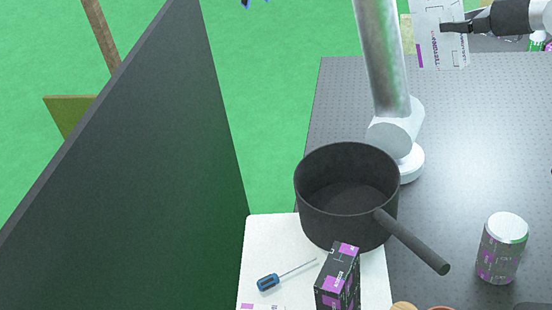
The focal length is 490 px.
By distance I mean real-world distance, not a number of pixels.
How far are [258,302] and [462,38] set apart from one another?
2.101 ft

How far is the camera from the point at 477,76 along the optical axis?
1304 millimetres

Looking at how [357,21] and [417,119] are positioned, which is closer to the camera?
[357,21]

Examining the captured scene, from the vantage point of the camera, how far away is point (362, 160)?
3.330 ft

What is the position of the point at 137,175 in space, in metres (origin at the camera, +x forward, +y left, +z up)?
(1.079, 0.304, -0.045)

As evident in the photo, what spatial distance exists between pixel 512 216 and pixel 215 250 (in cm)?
101.8

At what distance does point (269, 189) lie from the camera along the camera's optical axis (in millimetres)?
2319

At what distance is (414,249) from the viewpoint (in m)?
0.767

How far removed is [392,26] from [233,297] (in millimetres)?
1275

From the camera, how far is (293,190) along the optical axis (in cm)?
229.1

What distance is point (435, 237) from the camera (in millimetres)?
937

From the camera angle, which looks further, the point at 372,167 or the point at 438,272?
the point at 372,167

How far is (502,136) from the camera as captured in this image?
1.121 meters

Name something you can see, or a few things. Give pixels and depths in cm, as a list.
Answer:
- can [501, 247]: 77.9 cm
- pot [353, 192]: 104.3 cm
- screwdriver [275, 278]: 88.8 cm

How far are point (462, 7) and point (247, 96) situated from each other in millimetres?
2037

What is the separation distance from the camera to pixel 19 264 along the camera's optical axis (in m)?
0.727

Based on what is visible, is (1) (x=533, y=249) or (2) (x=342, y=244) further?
(1) (x=533, y=249)

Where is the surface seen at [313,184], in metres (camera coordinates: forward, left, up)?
(1.039, -0.079, -0.063)
